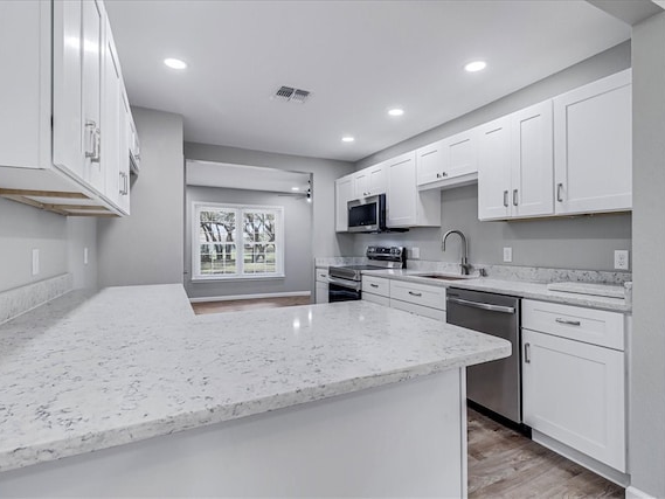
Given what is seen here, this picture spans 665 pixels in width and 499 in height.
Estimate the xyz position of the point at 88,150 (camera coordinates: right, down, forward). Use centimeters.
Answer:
(-70, -29, 107)

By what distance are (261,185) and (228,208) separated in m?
1.07

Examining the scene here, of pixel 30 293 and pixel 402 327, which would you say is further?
pixel 30 293

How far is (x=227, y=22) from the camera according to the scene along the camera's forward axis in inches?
83.4

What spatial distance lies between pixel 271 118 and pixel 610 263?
306cm

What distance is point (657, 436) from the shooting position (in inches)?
61.0

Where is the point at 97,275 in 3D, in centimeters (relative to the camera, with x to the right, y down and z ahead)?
(-204, 22, 324)

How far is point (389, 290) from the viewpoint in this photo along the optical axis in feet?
11.6

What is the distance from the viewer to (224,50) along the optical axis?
241cm

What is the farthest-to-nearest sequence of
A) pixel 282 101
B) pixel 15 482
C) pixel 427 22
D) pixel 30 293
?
pixel 282 101 > pixel 427 22 > pixel 30 293 > pixel 15 482

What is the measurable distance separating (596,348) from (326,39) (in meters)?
2.33

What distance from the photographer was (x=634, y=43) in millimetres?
1649

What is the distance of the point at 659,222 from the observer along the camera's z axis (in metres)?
1.54

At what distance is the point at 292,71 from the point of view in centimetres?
269

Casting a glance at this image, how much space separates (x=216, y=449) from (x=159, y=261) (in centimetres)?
303

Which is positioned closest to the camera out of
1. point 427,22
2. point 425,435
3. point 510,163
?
point 425,435

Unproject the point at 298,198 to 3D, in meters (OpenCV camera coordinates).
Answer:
(-0.78, -1.20, 8.57)

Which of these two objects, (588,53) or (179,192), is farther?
(179,192)

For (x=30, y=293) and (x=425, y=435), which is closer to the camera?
(x=425, y=435)

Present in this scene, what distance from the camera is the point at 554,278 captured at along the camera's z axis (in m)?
2.62

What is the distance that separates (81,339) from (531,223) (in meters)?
2.92

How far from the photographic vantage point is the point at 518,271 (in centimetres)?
293

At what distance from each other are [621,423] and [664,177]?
1.19 meters
